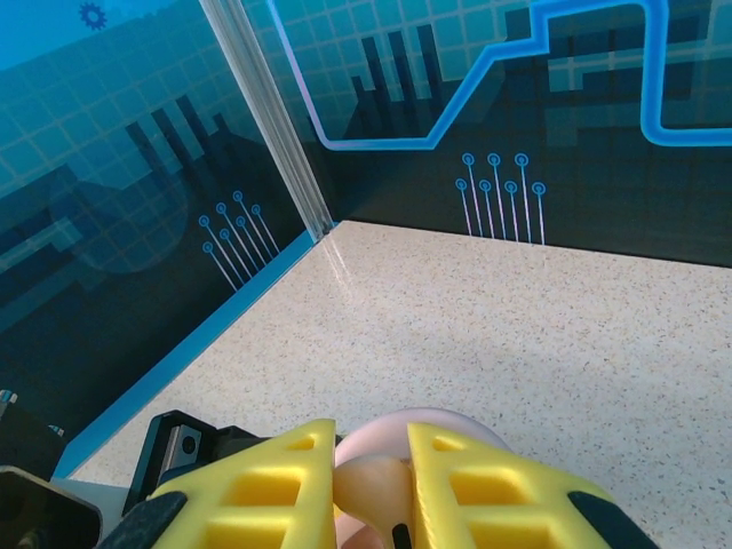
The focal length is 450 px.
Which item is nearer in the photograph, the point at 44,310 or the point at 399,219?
the point at 44,310

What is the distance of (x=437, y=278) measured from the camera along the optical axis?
0.626 metres

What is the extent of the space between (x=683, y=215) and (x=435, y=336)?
0.301m

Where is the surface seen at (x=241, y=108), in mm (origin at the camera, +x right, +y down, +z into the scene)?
(-205, -280, 728)

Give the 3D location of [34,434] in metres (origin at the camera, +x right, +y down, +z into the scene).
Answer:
(-0.078, 0.036, 0.104)

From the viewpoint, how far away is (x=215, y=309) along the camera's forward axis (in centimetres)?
75.8

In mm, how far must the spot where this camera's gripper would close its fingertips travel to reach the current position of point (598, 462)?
359

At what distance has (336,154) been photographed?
75.3 cm

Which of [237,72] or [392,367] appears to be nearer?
[392,367]

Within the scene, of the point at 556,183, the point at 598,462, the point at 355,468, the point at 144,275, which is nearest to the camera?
the point at 355,468

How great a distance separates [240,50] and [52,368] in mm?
531

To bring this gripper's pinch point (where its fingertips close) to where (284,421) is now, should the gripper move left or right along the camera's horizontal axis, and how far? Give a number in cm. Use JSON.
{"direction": "left", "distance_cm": 9.7}

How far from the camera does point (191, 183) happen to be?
68.8cm

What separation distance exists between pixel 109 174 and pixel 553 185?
58.0cm

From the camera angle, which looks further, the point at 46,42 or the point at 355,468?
the point at 46,42

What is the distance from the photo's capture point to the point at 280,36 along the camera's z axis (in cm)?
65.9

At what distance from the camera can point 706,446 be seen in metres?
0.356

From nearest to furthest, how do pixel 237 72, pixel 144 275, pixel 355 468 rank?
pixel 355 468
pixel 144 275
pixel 237 72

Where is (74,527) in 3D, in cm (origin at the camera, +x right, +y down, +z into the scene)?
(-6.8, 5.8, 10.3)

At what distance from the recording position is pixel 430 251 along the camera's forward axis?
68.2 cm

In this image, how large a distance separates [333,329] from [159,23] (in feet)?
1.597

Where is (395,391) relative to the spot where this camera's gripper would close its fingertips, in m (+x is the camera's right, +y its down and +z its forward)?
(0.029, 0.090, 0.404)

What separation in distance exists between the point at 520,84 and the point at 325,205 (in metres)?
0.447

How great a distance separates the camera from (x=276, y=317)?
0.673m

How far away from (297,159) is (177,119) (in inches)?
8.38

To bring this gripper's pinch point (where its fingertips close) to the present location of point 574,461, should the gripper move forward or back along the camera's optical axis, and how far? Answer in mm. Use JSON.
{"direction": "forward", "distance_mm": 286}

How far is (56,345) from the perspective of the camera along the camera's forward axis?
0.585 meters
